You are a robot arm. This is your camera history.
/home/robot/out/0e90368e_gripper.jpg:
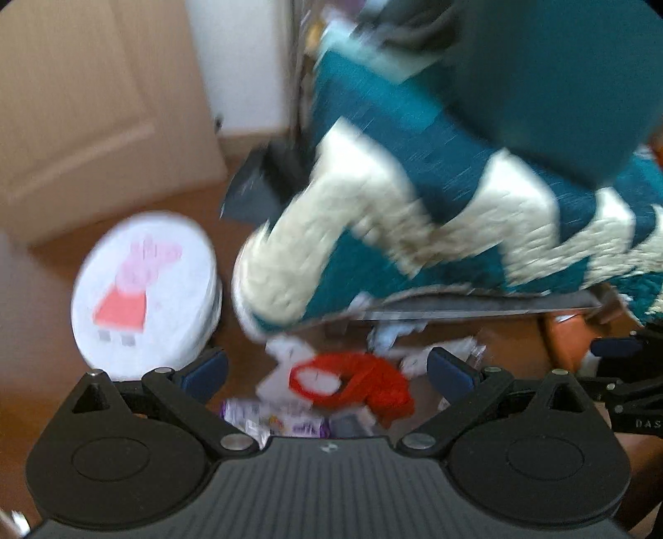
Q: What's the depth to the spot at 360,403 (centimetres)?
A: ~47.2 centimeters
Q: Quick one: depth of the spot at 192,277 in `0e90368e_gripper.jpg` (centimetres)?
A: ~42.5 centimeters
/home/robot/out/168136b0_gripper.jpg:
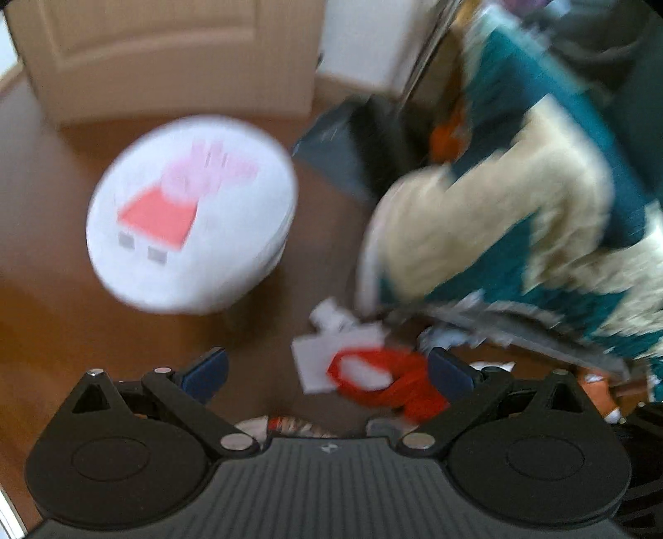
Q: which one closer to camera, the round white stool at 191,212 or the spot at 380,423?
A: the round white stool at 191,212
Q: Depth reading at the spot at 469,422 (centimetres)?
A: ~6.5 centimeters
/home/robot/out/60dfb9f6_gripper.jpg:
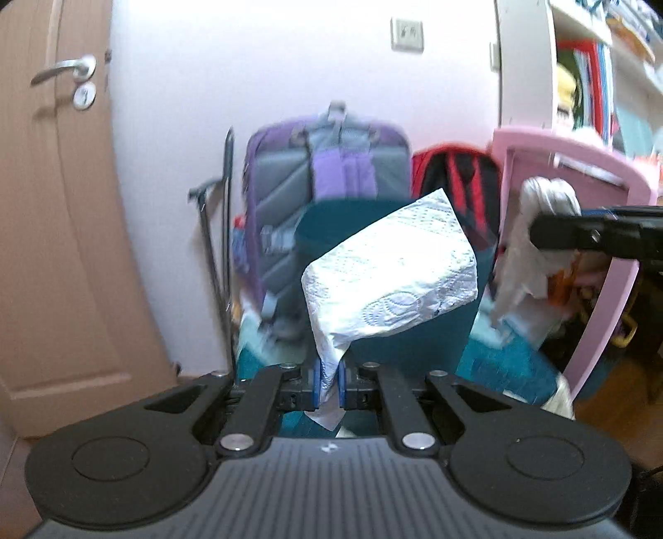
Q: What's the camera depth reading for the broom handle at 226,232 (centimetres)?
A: ~68.1 centimeters
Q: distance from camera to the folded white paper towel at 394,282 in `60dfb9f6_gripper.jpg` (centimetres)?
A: ~11.7 centimeters
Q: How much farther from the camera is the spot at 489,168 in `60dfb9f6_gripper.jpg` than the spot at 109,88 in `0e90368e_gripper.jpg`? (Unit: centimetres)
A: 27.1 centimeters
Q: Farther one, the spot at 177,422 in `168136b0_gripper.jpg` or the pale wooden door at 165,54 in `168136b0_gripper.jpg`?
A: the pale wooden door at 165,54 in `168136b0_gripper.jpg`
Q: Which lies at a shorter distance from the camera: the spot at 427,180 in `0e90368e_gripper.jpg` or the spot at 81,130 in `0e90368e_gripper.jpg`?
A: the spot at 427,180 in `0e90368e_gripper.jpg`
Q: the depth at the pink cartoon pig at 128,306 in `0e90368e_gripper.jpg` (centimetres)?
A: ~39.9 centimeters
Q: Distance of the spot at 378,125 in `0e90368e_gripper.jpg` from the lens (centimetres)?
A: ~24.8 centimeters
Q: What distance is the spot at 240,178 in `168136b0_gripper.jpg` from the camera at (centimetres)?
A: ~35.6 centimeters
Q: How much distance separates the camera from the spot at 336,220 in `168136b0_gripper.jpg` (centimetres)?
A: ~55.7 centimeters
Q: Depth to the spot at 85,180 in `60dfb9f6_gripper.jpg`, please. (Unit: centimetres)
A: ~49.8 centimeters
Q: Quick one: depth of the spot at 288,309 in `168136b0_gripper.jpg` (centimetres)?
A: ~48.0 centimeters
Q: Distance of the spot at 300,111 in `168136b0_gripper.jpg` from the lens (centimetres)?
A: ~64.3 centimeters
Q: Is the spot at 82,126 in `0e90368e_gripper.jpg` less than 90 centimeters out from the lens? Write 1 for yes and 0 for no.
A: 1
